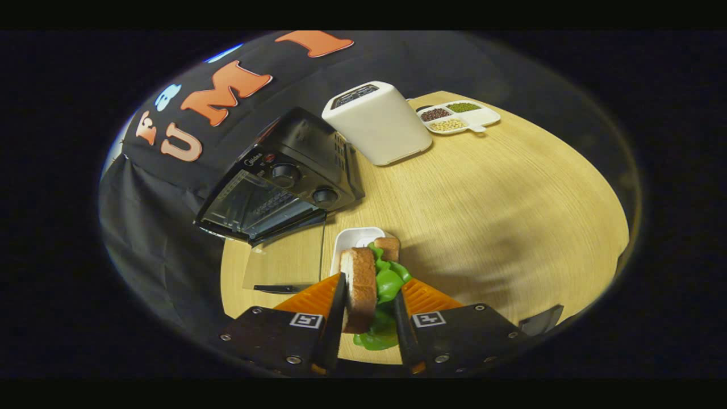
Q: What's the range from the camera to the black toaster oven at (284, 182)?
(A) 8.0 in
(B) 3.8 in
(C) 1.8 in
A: A
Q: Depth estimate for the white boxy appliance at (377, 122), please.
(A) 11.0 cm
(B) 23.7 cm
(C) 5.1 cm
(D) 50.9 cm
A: B
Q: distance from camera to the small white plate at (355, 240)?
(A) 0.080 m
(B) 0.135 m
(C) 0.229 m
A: C
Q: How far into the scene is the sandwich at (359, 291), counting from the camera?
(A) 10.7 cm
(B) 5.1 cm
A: A
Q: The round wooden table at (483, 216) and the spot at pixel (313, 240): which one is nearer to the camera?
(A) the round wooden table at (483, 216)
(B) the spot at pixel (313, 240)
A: A
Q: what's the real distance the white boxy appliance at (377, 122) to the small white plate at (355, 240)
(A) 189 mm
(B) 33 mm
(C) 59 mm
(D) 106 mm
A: A
